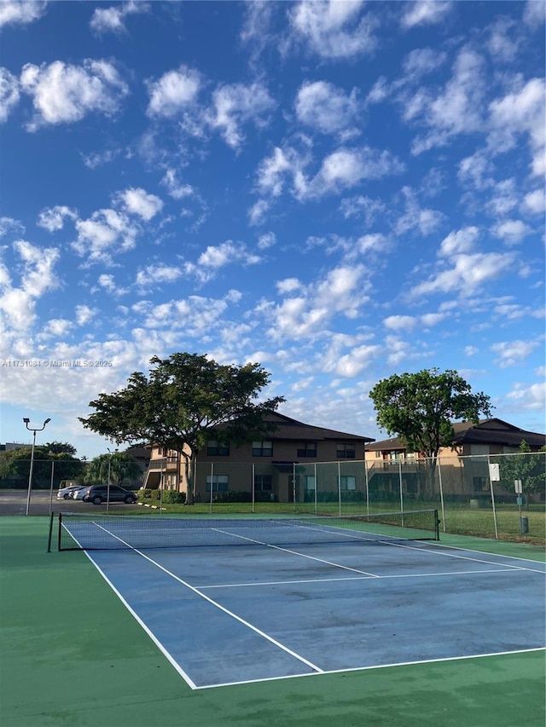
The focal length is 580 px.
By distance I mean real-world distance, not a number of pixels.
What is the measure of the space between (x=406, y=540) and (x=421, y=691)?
1411cm

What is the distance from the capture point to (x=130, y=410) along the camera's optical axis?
1699 inches

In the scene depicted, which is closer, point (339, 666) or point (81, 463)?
point (339, 666)

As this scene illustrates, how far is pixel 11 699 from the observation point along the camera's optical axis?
17.7 ft

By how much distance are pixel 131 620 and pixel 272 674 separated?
9.83 feet

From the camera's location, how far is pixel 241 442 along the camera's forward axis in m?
44.2

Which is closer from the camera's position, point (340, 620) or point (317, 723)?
point (317, 723)

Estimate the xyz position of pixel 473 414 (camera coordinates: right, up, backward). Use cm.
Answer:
(1471, -375, -4272)

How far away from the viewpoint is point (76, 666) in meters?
6.36

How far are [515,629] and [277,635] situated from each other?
342 centimetres

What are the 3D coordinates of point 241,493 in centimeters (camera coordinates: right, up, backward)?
(-240, -998, -4491)

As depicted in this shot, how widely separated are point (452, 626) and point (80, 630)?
5.15 meters

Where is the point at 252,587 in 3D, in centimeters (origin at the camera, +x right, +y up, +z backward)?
(-37, -416, -1083)

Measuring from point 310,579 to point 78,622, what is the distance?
199 inches

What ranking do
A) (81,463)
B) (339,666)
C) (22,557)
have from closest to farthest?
(339,666) < (22,557) < (81,463)

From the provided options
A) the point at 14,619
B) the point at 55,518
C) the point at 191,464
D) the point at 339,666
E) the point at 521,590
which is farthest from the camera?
the point at 191,464

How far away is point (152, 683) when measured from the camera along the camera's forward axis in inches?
228

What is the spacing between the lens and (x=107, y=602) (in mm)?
9477

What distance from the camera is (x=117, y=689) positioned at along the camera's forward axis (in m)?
5.65

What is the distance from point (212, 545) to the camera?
56.3 ft

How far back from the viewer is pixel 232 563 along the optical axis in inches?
542

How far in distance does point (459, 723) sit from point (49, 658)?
444 centimetres

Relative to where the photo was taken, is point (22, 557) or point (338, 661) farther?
point (22, 557)
